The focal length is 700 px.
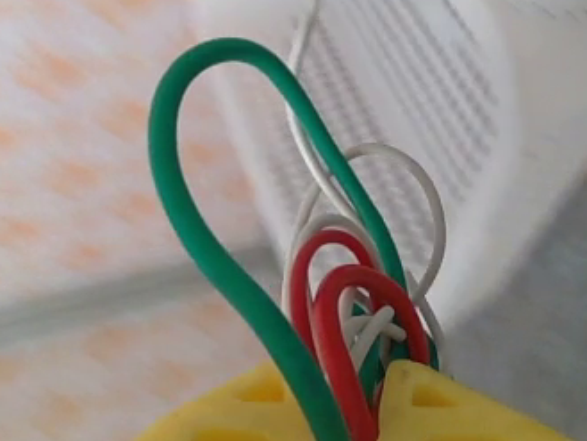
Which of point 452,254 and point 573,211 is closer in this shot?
point 452,254

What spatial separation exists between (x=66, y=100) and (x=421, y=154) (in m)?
0.344

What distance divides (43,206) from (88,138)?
0.105 m

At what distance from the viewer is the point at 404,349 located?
0.104 m

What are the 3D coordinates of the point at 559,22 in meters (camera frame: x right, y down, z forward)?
(0.090, -0.067, 0.223)

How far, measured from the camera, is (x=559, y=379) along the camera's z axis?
1.240ft

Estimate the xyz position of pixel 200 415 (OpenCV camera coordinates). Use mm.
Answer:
(-10, 21, 80)

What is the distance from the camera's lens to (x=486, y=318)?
0.436 m

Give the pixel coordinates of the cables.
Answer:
(364, 325)

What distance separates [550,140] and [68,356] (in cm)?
73.5

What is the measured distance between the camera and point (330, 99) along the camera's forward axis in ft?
1.601

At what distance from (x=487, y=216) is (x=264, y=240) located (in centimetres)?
72.0

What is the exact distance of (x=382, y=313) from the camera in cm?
10.4

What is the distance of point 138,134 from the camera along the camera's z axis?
69.9cm

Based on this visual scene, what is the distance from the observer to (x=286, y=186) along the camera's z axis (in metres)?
0.457

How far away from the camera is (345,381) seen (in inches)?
3.36

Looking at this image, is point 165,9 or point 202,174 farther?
point 202,174

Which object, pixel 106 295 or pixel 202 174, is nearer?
pixel 202 174
